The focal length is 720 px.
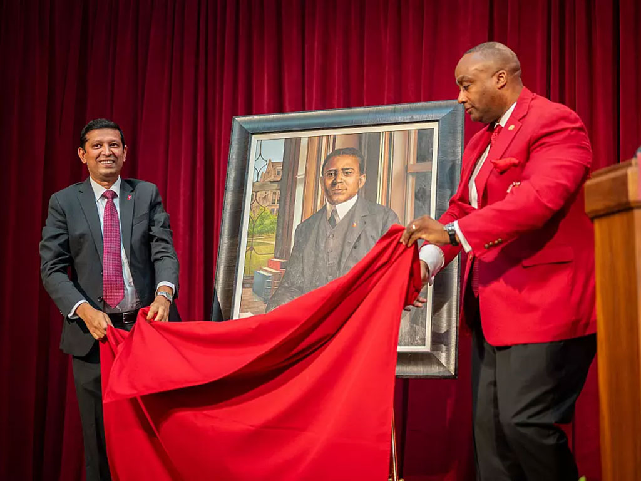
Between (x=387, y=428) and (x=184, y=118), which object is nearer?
(x=387, y=428)

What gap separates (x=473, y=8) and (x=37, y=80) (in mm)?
2571

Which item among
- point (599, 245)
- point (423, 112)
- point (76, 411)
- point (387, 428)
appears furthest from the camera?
point (76, 411)

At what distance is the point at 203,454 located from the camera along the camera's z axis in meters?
2.44

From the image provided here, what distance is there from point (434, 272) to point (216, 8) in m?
2.39

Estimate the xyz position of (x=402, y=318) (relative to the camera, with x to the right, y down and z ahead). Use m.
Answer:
(0.33, 0.32, 2.93)

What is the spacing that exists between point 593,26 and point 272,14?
170 centimetres

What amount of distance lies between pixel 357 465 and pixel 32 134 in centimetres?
309

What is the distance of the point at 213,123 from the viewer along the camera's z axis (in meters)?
4.14

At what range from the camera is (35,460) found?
4156 mm

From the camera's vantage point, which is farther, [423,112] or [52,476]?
[52,476]

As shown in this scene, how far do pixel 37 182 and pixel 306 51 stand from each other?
5.78 feet

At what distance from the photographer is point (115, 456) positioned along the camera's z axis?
2.56 meters

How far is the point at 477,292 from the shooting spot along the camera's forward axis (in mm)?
2445

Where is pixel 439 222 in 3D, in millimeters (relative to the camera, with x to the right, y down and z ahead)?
(410, -64, 2498)

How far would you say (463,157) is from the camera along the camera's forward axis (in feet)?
8.86

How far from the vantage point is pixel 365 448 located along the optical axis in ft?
7.22

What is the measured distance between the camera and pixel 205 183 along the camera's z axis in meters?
4.08

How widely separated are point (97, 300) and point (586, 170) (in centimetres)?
195

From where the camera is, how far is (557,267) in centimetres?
219

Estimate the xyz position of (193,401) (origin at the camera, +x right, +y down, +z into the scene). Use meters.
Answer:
(-0.44, 0.56, 2.51)

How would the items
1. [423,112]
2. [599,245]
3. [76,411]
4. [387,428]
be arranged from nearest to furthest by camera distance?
1. [599,245]
2. [387,428]
3. [423,112]
4. [76,411]
